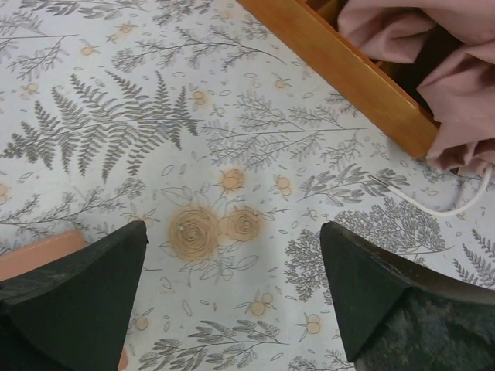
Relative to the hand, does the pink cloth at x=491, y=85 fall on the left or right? right
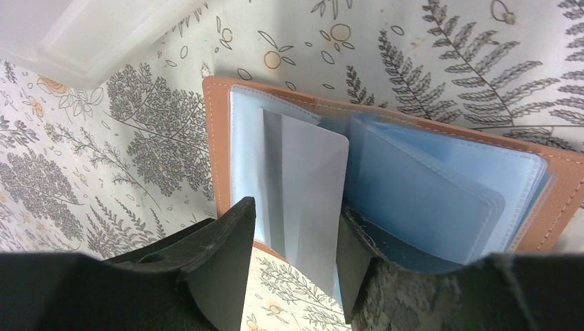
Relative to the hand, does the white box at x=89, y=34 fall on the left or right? left
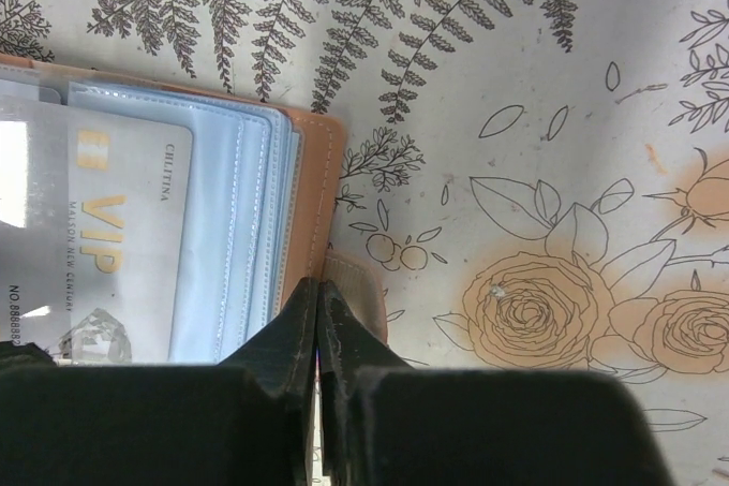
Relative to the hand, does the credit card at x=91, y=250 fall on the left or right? left
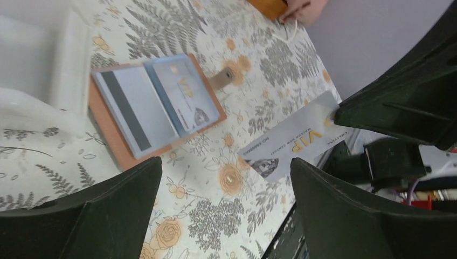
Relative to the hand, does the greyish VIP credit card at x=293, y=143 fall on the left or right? right
